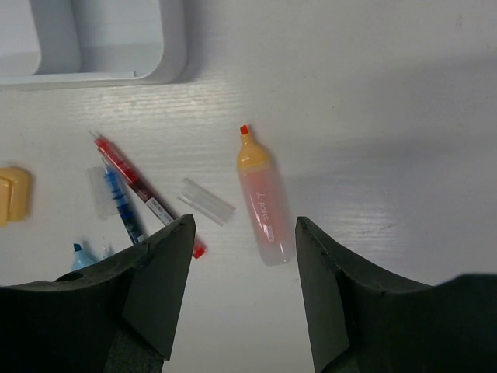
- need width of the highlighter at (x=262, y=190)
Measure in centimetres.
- about 2.8 cm
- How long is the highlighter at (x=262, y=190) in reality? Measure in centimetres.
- about 10.8 cm
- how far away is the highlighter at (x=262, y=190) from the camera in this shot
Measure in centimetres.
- about 21.3 cm
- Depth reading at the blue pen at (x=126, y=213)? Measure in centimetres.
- about 23.3 cm
